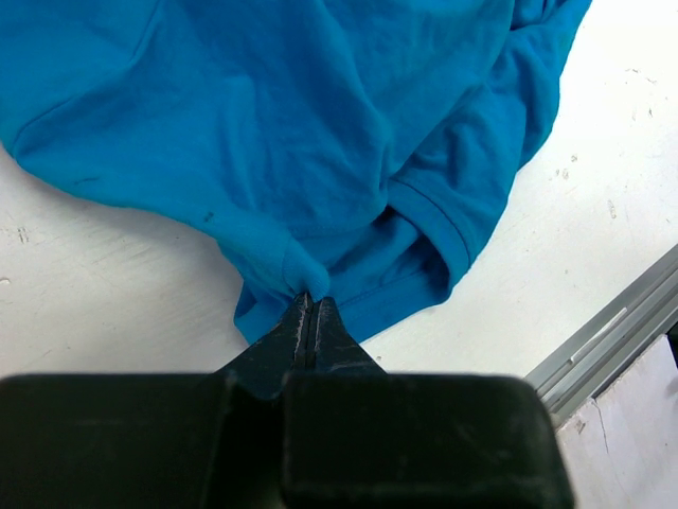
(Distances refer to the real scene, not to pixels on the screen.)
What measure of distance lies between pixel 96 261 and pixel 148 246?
22 mm

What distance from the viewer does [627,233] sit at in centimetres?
31.2

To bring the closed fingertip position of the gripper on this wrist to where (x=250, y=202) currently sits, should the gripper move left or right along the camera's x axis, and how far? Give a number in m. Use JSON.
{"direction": "left", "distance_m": 0.029}

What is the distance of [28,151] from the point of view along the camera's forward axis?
155mm

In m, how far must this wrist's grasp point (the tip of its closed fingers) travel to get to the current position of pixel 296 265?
0.023

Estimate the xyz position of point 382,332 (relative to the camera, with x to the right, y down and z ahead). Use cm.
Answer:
(2.9, 4.1, 22.9)

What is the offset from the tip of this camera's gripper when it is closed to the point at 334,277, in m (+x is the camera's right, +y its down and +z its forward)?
(0.007, -0.008, 0.052)

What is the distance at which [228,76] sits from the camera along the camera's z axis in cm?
17.8

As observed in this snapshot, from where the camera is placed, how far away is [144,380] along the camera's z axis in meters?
0.035

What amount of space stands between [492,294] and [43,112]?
0.805 feet

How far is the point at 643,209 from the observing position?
32.0 cm

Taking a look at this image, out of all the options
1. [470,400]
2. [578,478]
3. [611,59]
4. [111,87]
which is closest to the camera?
[470,400]

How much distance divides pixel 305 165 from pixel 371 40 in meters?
0.058

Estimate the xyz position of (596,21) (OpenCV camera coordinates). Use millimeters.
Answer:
(200, -178, 309)

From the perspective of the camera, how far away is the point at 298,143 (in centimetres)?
17.9

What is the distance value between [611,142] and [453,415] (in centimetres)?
35.7

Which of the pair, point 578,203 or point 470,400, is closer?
point 470,400

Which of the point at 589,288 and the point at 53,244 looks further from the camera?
the point at 589,288

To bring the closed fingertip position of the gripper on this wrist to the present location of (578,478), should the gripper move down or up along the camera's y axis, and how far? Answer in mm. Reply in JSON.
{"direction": "down", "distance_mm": 132}

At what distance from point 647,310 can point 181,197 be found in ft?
1.140

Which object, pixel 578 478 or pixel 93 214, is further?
pixel 578 478

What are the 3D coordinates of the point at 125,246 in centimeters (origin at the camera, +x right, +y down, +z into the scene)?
(-9.1, -0.5, 18.3)

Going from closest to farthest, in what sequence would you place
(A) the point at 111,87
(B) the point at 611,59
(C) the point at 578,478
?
(A) the point at 111,87, (C) the point at 578,478, (B) the point at 611,59

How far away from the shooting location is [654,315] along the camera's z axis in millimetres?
321

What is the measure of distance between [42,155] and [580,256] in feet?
1.043

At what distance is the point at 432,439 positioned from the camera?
0.032m

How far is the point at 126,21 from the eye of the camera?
0.535 feet
